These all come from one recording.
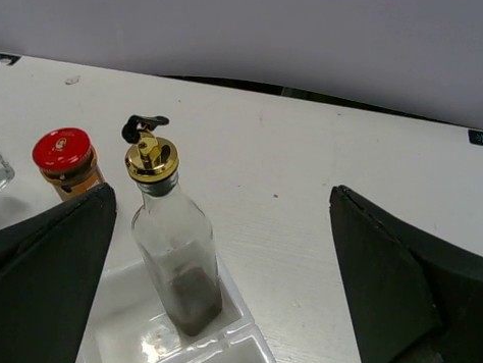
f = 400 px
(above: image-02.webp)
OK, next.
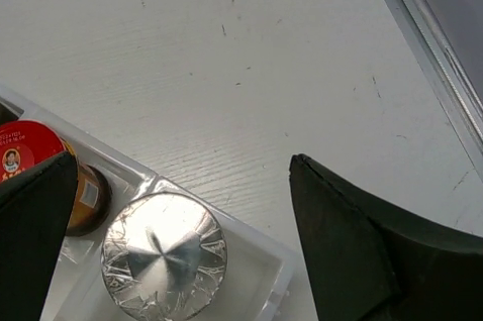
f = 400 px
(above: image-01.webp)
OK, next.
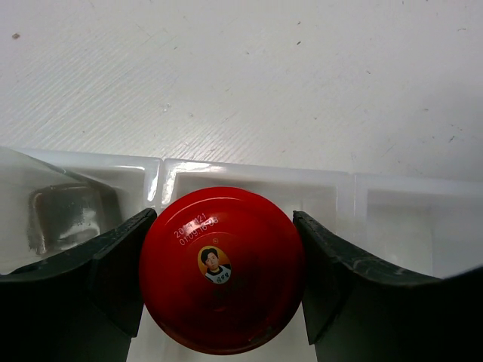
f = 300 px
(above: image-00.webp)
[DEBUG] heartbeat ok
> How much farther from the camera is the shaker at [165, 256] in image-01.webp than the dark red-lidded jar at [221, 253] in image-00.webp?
10.5 cm
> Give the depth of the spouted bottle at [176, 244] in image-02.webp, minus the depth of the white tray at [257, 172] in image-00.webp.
12.7 cm
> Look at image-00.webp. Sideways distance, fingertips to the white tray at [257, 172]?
Right: 1.8 cm
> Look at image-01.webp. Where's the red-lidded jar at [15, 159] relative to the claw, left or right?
Left
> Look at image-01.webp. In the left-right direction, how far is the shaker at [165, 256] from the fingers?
Left: 1.2 cm
